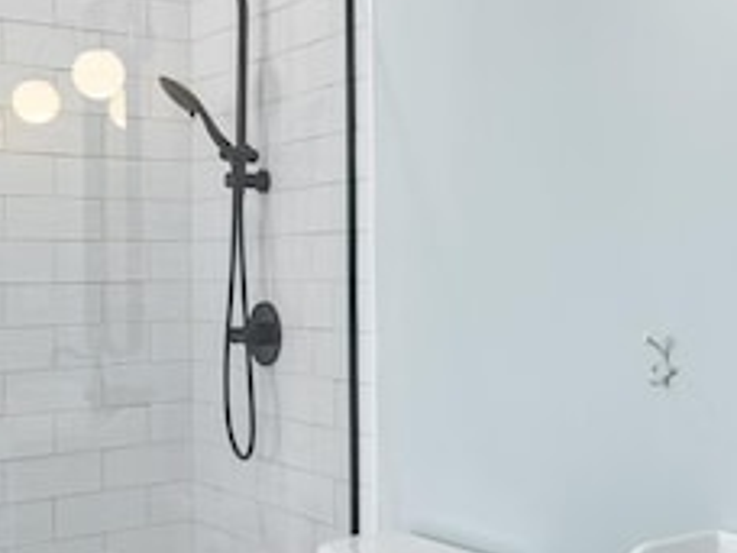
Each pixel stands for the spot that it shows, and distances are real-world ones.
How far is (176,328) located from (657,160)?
1.05 metres

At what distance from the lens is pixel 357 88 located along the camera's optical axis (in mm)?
2499

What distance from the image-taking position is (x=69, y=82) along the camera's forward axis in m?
2.17

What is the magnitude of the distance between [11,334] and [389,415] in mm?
765

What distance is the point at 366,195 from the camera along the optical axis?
2471 mm

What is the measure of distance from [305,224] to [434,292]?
38 cm

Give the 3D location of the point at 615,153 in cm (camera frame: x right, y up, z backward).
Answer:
(40, 20, -180)

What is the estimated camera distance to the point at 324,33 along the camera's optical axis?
2.49 m

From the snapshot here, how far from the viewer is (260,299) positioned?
95.8 inches

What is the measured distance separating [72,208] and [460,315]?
0.75 meters

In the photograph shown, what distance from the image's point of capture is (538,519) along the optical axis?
1989 millimetres

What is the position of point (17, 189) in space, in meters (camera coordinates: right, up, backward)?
(-0.63, 0.16, -2.12)

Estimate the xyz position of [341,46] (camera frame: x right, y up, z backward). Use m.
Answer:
(-0.05, 0.50, -2.49)

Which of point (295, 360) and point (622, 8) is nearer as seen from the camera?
point (622, 8)

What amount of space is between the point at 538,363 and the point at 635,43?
22.6 inches

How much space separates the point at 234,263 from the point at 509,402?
68 cm

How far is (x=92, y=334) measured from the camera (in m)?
2.21

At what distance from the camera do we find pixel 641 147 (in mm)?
1755

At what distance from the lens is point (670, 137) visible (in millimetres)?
1702
